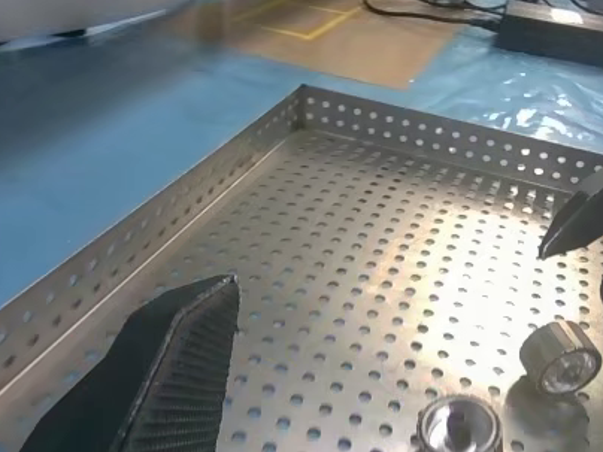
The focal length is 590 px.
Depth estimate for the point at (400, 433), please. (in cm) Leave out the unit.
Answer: 26
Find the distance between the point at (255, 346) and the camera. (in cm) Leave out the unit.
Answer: 31
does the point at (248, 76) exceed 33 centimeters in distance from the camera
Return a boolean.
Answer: true
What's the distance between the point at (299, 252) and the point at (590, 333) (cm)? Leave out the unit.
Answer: 18
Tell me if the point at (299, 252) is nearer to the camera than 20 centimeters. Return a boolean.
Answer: false
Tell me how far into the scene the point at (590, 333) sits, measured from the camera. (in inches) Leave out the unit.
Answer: 13
